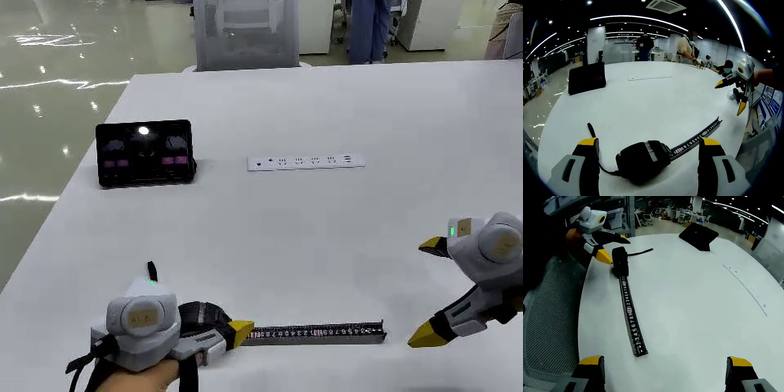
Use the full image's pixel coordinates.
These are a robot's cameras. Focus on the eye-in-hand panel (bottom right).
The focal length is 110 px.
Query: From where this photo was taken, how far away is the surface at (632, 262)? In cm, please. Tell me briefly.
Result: About 37.7 cm.
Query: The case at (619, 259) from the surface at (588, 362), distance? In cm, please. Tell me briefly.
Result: approx 29.1 cm
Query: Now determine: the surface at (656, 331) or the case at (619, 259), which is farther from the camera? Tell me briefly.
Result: The case at (619, 259) lies farther out.
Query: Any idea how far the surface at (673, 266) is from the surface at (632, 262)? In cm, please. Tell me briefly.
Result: approx 14.6 cm
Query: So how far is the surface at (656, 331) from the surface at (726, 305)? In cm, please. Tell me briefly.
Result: It's about 20.9 cm.
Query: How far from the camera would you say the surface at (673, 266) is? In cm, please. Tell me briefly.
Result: About 35.8 cm.
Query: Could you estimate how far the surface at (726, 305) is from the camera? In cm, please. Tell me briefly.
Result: The surface at (726, 305) sits about 25.2 cm away.
